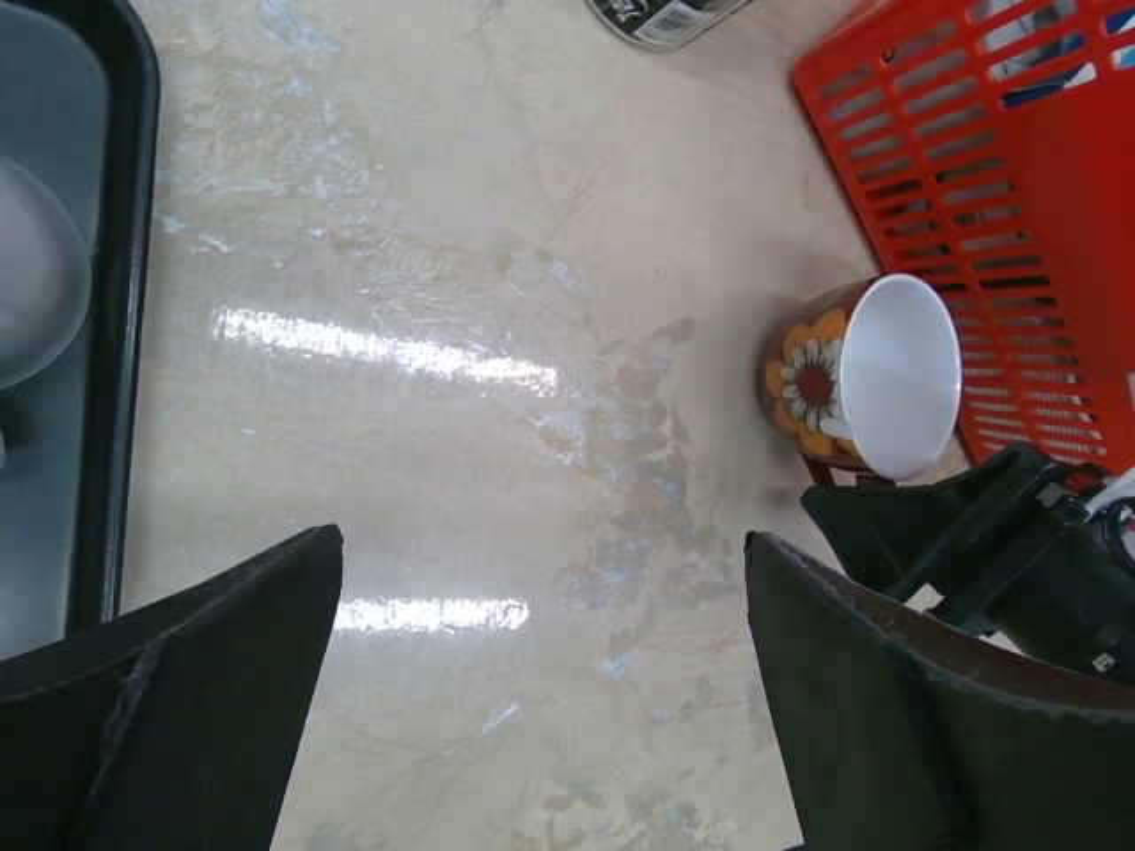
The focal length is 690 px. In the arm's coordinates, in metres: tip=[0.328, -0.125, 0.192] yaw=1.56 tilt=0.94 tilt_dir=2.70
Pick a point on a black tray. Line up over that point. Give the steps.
Black tray: at (77, 57)
Going straight down, the gripper lands at: (349, 480)
Error right in the image ≈ -0.097 m
Error up in the image ≈ 0.154 m
Image right, in the arm's axes = (cos(yaw), sin(yaw)) = (cos(1.56), sin(1.56)) = (0.011, 1.000)
Image up, in the arm's axes = (-sin(yaw), cos(yaw)) = (-1.000, 0.011)
Move = error right × image right + error up × image up = -0.097 × (0.011, 1.000) + 0.154 × (-1.000, 0.011) = (-0.155, -0.095) m
New position = tip + move = (0.328, -0.125) + (-0.155, -0.095) = (0.173, -0.220) m
Distance to move = √((-0.155)² + (-0.095)²) = 0.182 m
Already lined up (within 0.02 m)? 0.182 ≥ 0.02, so no
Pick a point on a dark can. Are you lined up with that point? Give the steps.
Dark can: at (664, 27)
Going straight down, the gripper lands at: (349, 480)
Error right in the image ≈ 0.145 m
Error up in the image ≈ 0.226 m
Image right, in the arm's axes = (cos(yaw), sin(yaw)) = (cos(1.56), sin(1.56)) = (0.011, 1.000)
Image up, in the arm's axes = (-sin(yaw), cos(yaw)) = (-1.000, 0.011)
Move = error right × image right + error up × image up = 0.145 × (0.011, 1.000) + 0.226 × (-1.000, 0.011) = (-0.224, 0.147) m
New position = tip + move = (0.328, -0.125) + (-0.224, 0.147) = (0.104, 0.022) m
Distance to move = √((-0.224)² + 0.147²) = 0.268 m
Lined up (within 0.02 m)? 0.268 ≥ 0.02, so no
